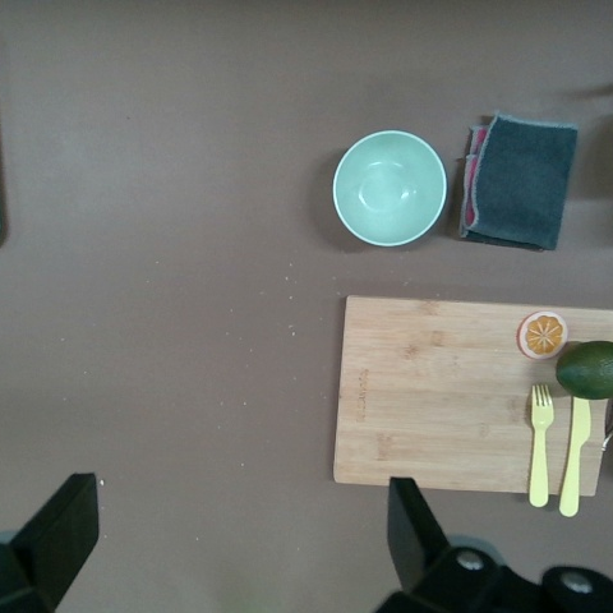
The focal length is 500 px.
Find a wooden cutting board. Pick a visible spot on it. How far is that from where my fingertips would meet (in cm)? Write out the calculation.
Where the fingertips would meet: at (247, 488), depth ≈ 16.4 cm
Wooden cutting board: at (437, 377), depth ≈ 59.2 cm
Forward = object depth − fingertip depth = 59.2 − 16.4 = 42.8 cm
Right of the fingertips ≈ 19.9 cm
Down from the fingertips ≈ 2.3 cm
Total distance = √(forward² + right² + down²) = √(42.8² + 19.9² + 2.3²) = 47.3 cm
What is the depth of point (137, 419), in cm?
63.1
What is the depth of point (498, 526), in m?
0.639
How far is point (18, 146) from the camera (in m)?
0.578
